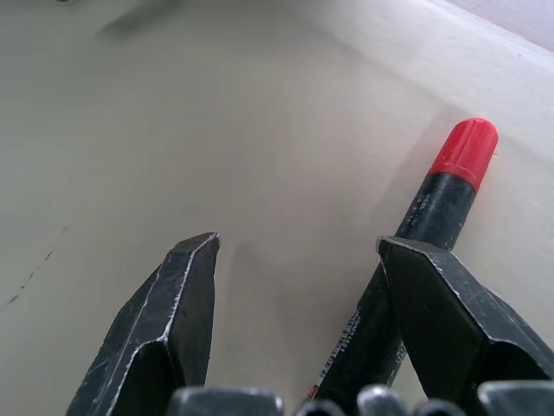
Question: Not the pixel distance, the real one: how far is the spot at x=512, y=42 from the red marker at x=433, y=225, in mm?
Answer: around 113 mm

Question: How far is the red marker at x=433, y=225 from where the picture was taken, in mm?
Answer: around 106 mm

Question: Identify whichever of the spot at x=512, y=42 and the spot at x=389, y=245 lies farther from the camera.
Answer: the spot at x=512, y=42

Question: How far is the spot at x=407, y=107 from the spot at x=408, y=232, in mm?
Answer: around 61 mm

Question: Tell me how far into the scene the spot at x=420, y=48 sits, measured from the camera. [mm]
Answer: around 154 mm

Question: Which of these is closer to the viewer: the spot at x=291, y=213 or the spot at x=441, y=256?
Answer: the spot at x=441, y=256

